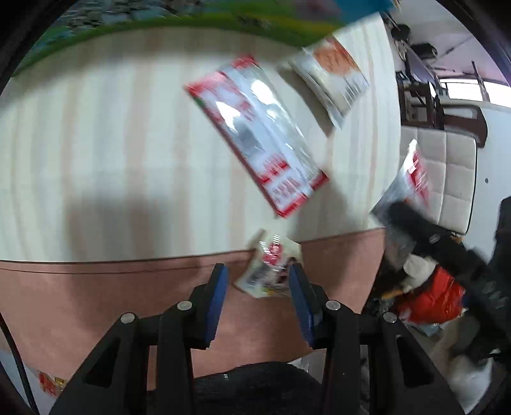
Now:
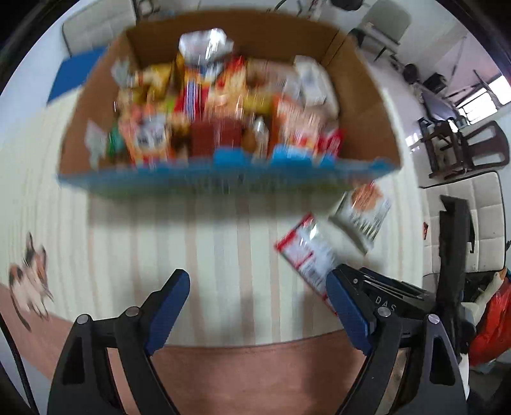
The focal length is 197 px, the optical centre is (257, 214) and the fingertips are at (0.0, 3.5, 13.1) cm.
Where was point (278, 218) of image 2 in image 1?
[199, 56]
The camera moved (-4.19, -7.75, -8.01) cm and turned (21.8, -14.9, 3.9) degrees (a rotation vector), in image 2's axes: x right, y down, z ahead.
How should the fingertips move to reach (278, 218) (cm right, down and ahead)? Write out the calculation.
In image 1: (199, 56)
Lens distortion: too large to triangulate
Estimated depth: about 23.8 cm
Right of the camera = (x - centre x) * depth / focal length = (278 - 257) * 23.8 / 197 = 2.5 cm
Down from the camera = (y - centre y) * depth / focal length = (218 - 214) * 23.8 / 197 = 0.5 cm
From the fingertips = (right, down, depth) - fingertips = (2.5, 0.5, 23.8) - (0.0, 3.5, 13.1) = (2.5, -3.0, 10.7) cm
Between the fingers? no
